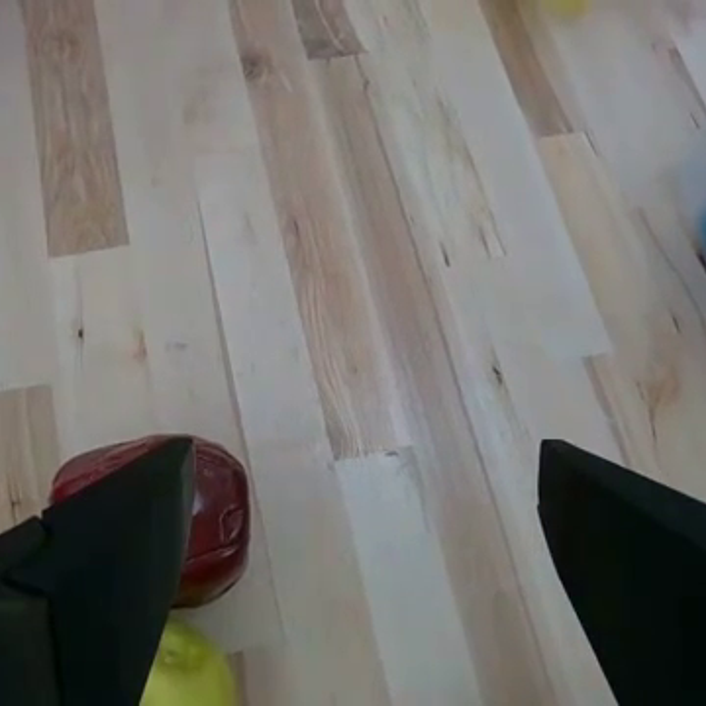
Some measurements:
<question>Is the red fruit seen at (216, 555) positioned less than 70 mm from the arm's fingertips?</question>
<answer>no</answer>
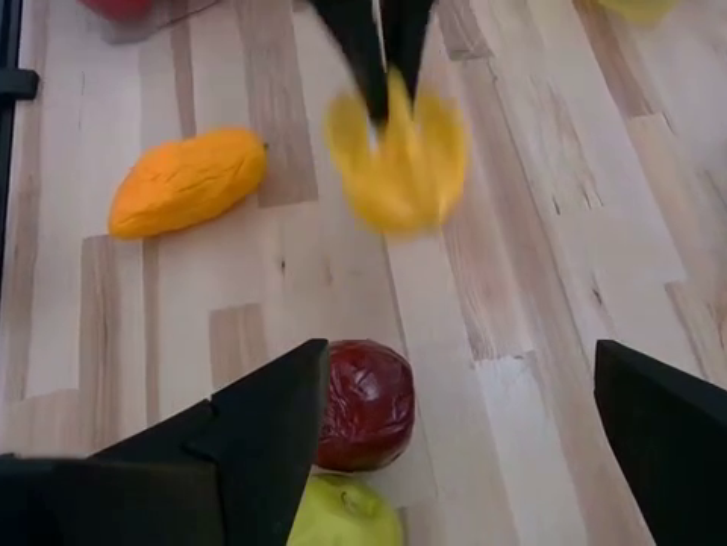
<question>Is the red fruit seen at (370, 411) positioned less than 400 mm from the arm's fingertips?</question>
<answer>yes</answer>
